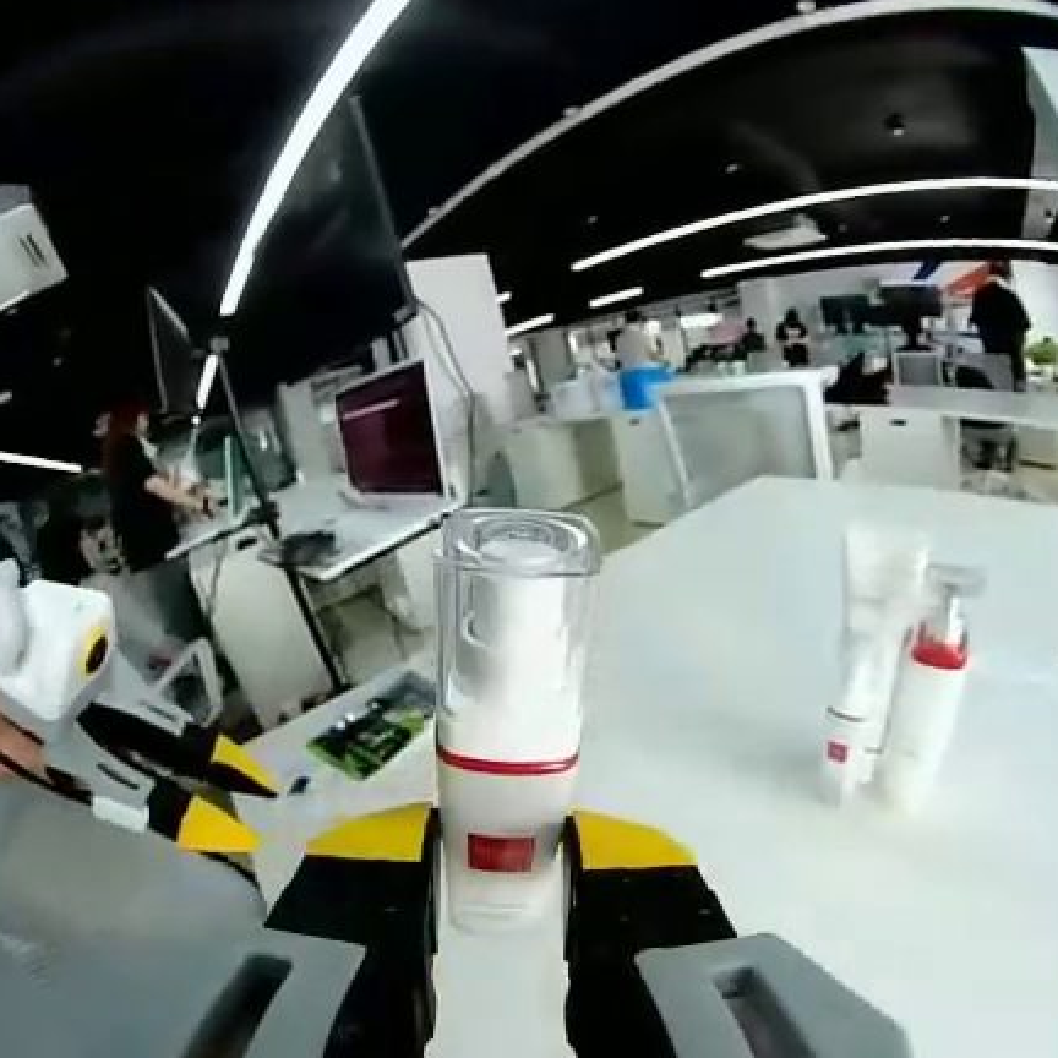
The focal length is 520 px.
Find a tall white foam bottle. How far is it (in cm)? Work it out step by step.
Position in the image: (513, 721)
Opposite edges: (438, 713), (581, 727)
Apparent size = sqrt((581 - 438)**2 + (727 - 713)**2) = 144 px
Actual size ~ 2.8 cm
Distance = focal length * actual size / apparent size = 520 * 2.8 / 144 = 10.1 cm
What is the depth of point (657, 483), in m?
2.95
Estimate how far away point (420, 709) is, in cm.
52.9
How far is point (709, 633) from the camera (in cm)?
53.2
